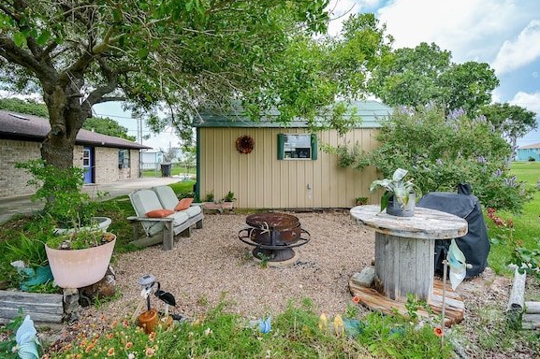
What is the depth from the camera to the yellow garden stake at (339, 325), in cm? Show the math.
Edges: (338, 314), (340, 334)
Real size across the view ≈ 13.7 cm
Size in pixels = √((340 − 338)² + (334 − 314)²) = 20 px
Focal length ≈ 260 px
Distance = focal length × real size ÷ size in pixels = 260 × 13.7 ÷ 20 = 178.1 cm
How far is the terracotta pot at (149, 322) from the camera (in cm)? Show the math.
Edges: (148, 309), (148, 333)
Real size across the view ≈ 16.7 cm
Size in pixels = 333 − 309 = 24 px
Distance = focal length × real size ÷ size in pixels = 260 × 16.7 ÷ 24 = 180.9 cm
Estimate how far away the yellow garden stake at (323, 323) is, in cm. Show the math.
Edges: (324, 313), (322, 330)
Real size across the view ≈ 12.3 cm
Size in pixels = √((324 − 322)² + (330 − 313)²) = 17 px
Distance = focal length × real size ÷ size in pixels = 260 × 12.3 ÷ 17 = 188.1 cm
